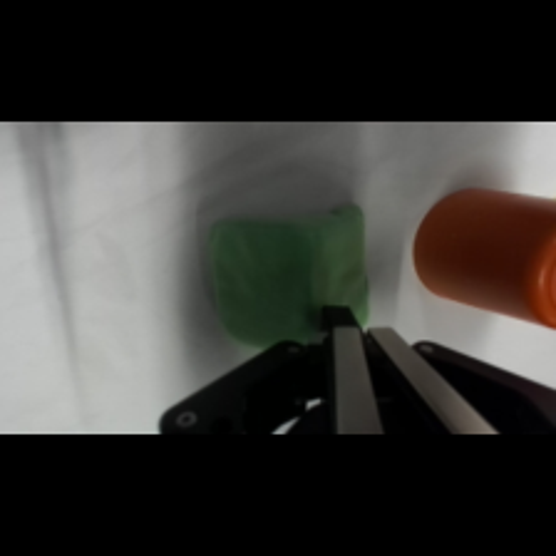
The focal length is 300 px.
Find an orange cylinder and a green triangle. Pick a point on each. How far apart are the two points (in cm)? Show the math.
Orange cylinder: pixel (487, 259), depth ≈ 15.7 cm
Green triangle: pixel (289, 279), depth ≈ 15.9 cm
Gap across the image ≈ 10.4 cm
Depth gap = 15.9 - 15.7 = 0.2 cm
Straight-line distance = √(gap across the image² + depth gap²) = √(10.4² + 0.2²) = 10.4 cm
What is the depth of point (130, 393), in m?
0.210
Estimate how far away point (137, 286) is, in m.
0.194
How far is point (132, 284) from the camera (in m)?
0.193
